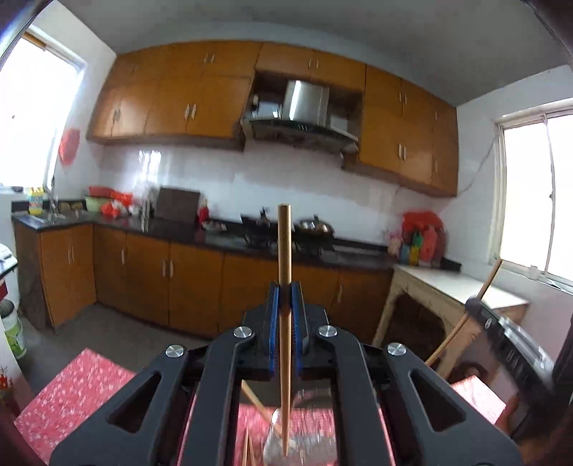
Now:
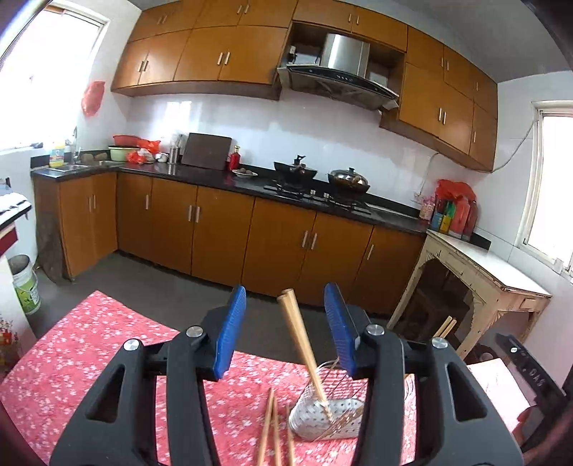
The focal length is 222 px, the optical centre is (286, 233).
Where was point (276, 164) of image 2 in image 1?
[243, 218]
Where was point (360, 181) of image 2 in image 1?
[324, 228]
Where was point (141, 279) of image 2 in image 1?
[121, 331]
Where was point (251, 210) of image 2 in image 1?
[222, 264]
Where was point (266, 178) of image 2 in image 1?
[234, 232]
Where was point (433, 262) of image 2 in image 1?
[403, 296]
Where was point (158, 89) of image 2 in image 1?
[130, 140]
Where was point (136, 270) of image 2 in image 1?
[116, 321]
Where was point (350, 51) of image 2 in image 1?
[310, 97]
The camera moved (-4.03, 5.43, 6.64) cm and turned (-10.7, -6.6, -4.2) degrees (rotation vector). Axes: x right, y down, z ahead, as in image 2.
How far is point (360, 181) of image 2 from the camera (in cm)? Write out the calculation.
In image 1: (324, 228)
Lens distortion: small
Corrected for the turn = (324, 228) rotated by (10.7, 6.6, 4.2) degrees = (354, 189)
Disparity in y = 189 − 181 = 8 px, too small to triangulate
Estimated depth ≈ 142.4 cm
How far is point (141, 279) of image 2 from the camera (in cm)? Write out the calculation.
In image 1: (121, 331)
Lens distortion: too large to triangulate
Estimated depth ≈ 132.4 cm
